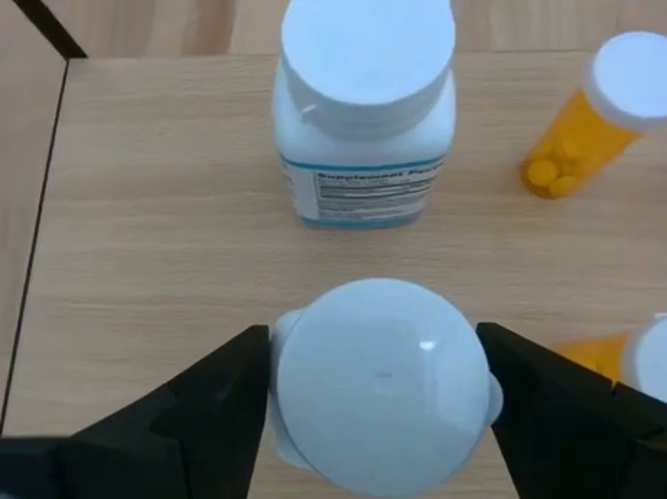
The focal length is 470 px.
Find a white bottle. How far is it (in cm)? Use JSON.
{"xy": [363, 98], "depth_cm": 10.0}
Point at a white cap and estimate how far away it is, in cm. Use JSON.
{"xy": [643, 74], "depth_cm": 12.2}
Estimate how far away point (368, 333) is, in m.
0.086
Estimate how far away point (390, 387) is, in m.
0.083
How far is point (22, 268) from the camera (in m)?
0.230
